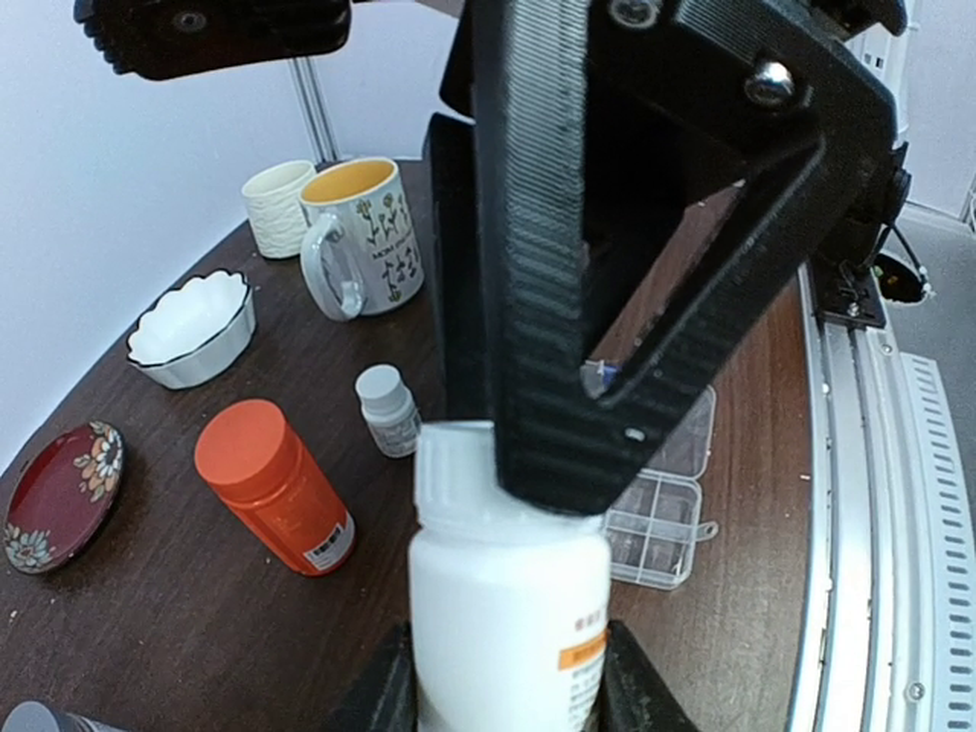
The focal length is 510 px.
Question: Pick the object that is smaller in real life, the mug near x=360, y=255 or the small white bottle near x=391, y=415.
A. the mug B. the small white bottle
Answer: B. the small white bottle

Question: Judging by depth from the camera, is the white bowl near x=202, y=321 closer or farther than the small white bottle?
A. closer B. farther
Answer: B. farther

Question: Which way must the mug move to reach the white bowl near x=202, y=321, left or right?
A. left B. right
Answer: A. left

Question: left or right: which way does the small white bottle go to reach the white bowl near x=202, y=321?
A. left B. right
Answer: A. left

